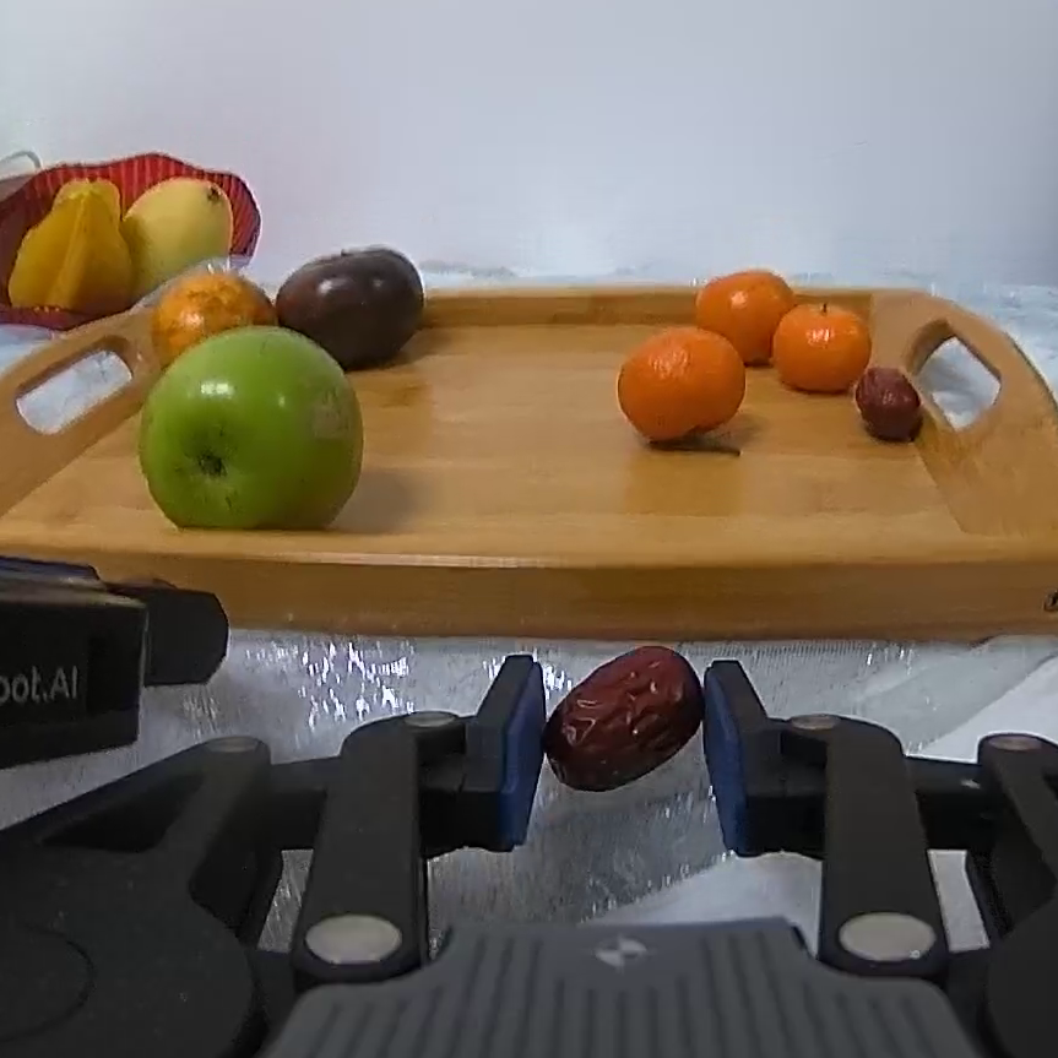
Does the smaller tangerine at pixel 679,386 have a width larger than 7 cm?
1: No
2: Yes
1
Next: the wooden tray or the green apple, which is closer to the camera?
1: the wooden tray
2: the green apple
2
